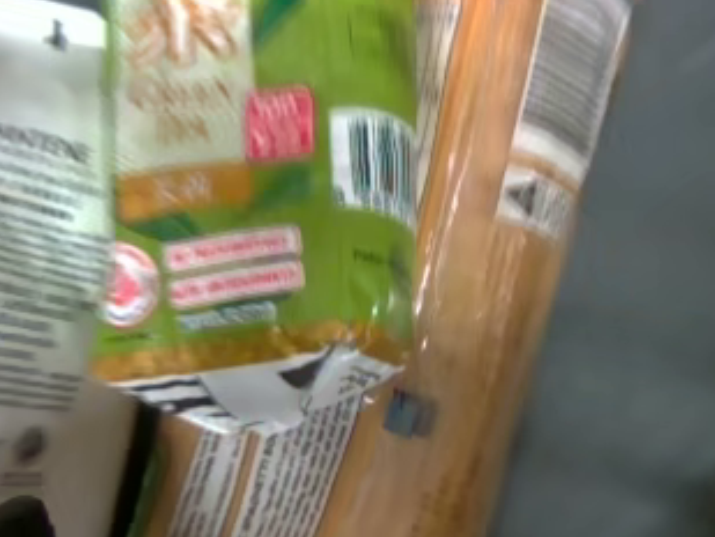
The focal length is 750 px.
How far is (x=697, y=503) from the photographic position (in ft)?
0.60

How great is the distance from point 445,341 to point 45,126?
9.5cm

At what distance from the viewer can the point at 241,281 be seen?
0.13 metres

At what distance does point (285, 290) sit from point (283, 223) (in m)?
0.01

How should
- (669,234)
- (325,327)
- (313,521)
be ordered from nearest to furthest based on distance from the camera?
(325,327) < (313,521) < (669,234)

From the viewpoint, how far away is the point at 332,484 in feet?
0.49

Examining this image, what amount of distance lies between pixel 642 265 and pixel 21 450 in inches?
5.82

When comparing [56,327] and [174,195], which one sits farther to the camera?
[56,327]

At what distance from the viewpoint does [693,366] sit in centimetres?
18.6

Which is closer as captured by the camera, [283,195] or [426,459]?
[283,195]

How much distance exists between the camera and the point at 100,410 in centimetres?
16.4

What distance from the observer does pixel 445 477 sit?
6.26 inches

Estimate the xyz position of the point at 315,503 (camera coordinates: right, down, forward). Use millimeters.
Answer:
(-8, 47, 150)

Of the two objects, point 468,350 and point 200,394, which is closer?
point 200,394

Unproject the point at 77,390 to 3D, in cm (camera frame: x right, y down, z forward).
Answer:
(-5.8, 2.5, 16.1)

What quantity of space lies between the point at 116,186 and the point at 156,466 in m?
0.06

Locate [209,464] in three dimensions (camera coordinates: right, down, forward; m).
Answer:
(-0.029, 0.039, 0.151)

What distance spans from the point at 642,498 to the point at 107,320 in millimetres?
135

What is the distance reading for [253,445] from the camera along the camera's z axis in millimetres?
149

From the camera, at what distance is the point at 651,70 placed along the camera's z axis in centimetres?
19.1

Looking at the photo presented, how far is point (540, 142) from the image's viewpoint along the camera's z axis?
0.512 feet

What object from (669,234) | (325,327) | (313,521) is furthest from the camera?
(669,234)

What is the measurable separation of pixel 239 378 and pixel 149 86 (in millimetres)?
54
